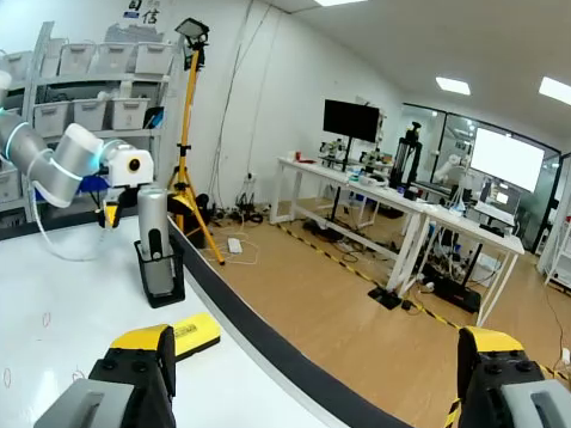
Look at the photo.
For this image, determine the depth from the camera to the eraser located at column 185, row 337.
12.1 in

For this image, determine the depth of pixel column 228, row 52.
92.3 in

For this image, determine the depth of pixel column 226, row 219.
110.0 in

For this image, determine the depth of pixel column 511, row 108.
116.4 in

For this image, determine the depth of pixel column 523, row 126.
125.6 in

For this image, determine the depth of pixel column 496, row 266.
78.5 in

